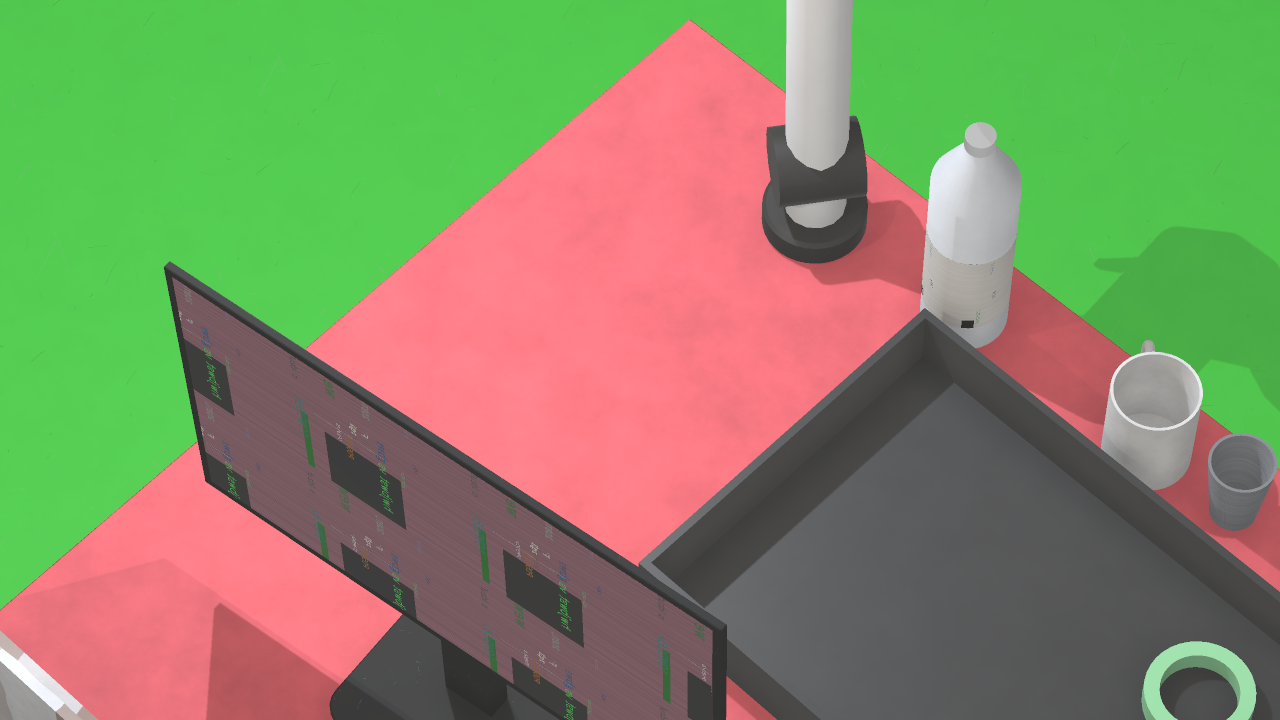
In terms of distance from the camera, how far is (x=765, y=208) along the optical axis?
4.352 metres

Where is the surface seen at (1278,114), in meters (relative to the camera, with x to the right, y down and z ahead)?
(0.812, -0.312, 5.489)

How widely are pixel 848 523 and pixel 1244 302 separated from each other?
4.233 ft

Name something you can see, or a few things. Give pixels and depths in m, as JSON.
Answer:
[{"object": "bottle", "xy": [972, 237], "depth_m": 4.129}]

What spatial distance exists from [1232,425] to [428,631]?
5.124ft

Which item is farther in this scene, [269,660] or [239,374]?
[269,660]

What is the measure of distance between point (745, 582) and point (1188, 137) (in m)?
1.522

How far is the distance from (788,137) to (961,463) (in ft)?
1.189

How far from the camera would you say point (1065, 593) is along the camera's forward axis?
13.618 feet

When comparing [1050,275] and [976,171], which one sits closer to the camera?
[976,171]

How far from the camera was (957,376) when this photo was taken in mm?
4263

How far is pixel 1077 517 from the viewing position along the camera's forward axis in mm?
4195

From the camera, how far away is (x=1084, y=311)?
5.337 metres

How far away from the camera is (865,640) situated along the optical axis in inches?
162.47

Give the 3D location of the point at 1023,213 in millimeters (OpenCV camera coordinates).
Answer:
(481, -184, 5414)

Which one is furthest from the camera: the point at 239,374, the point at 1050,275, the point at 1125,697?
the point at 1050,275

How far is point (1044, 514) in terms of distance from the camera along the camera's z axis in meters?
4.197

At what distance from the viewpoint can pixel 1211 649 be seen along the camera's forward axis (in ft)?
13.418
